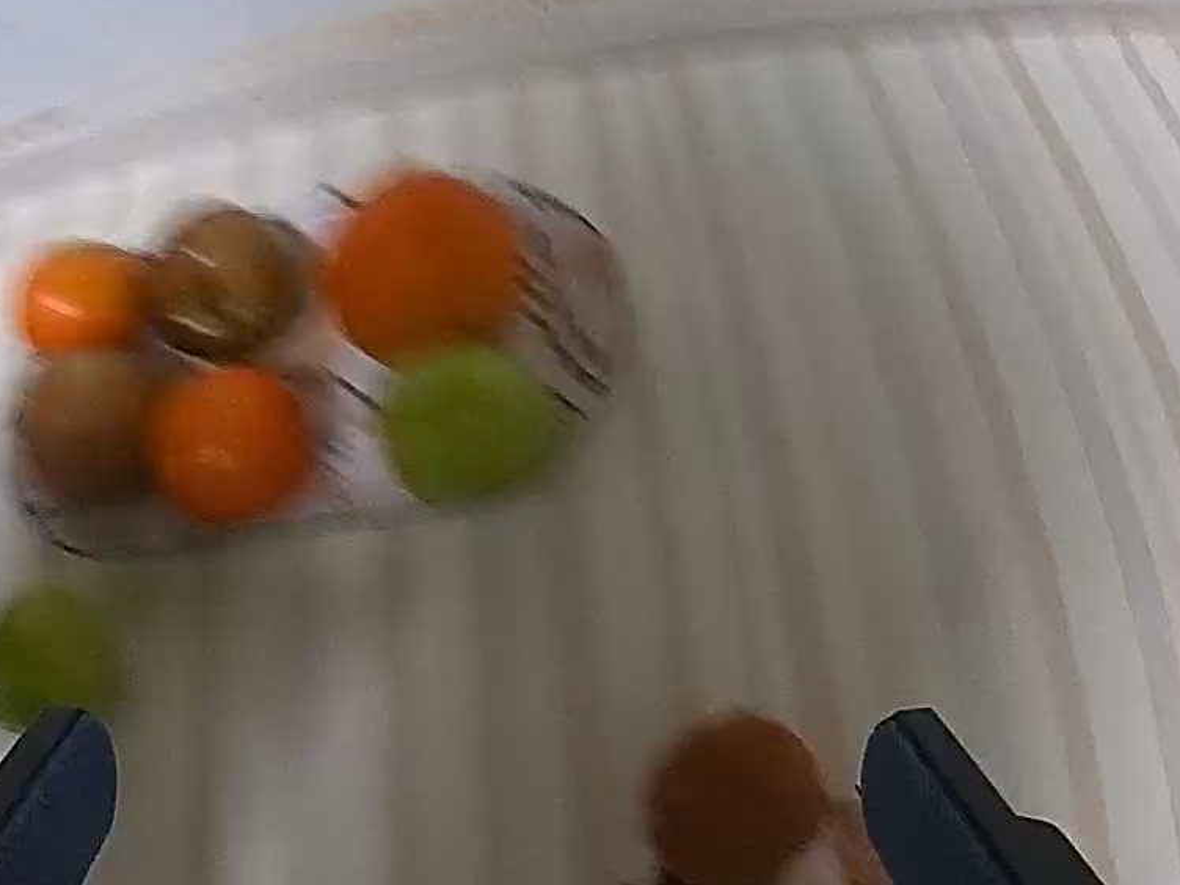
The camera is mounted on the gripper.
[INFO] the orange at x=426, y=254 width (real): 0.073 m.
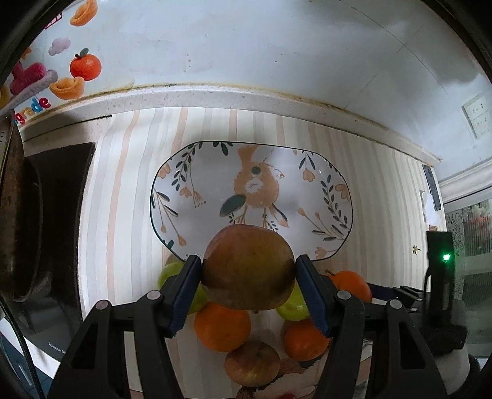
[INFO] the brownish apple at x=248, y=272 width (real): 0.054 m.
